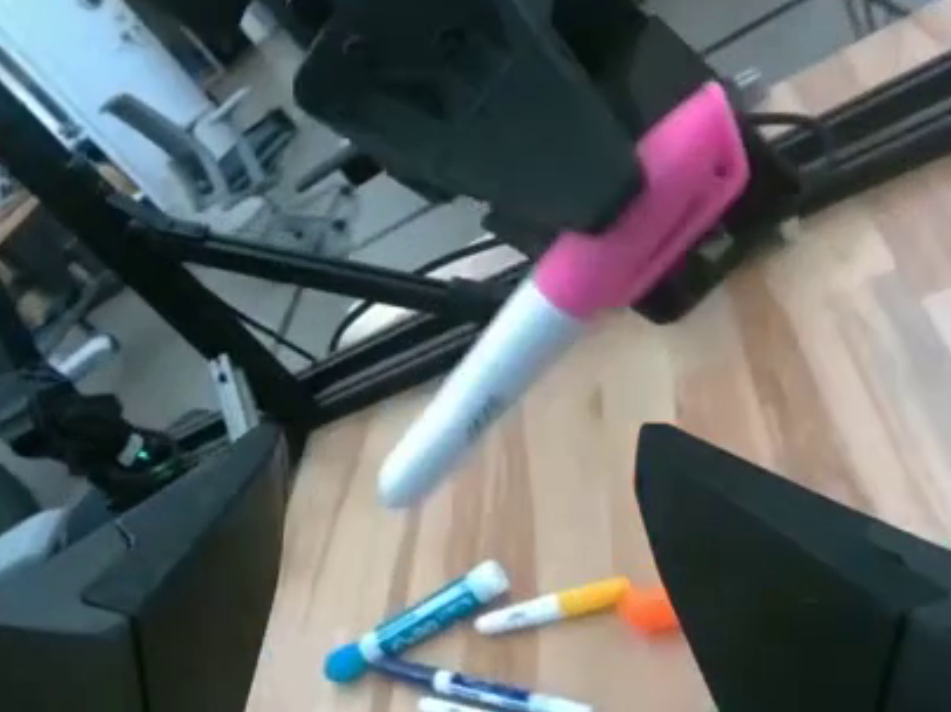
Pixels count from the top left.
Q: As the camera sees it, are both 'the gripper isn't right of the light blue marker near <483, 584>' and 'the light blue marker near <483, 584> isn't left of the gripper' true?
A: yes
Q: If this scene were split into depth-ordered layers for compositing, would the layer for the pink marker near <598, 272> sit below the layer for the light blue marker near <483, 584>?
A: no
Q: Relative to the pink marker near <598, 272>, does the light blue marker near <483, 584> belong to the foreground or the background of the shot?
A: the background
